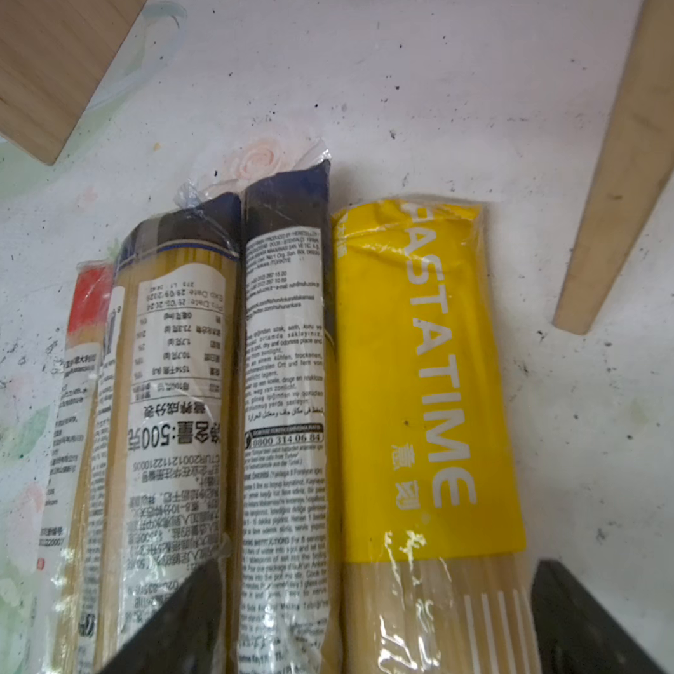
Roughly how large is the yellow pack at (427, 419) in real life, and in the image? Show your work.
Actual span: about 14.0 cm
Endpoints: (415, 200), (435, 558)
Span in pixels = sqrt((435 - 415)^2 + (558 - 200)^2) = 359 px
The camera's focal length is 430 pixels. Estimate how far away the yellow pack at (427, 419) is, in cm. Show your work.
Distance from the camera = focal length * actual span / span in pixels = 430 * 14.0 / 359 = 16.8 cm
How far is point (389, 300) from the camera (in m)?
0.183
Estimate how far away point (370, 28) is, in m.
0.270
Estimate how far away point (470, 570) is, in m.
0.144
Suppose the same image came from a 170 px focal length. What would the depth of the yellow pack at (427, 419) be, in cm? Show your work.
Distance from the camera = focal length * actual span / span in pixels = 170 * 14.0 / 359 = 6.6 cm
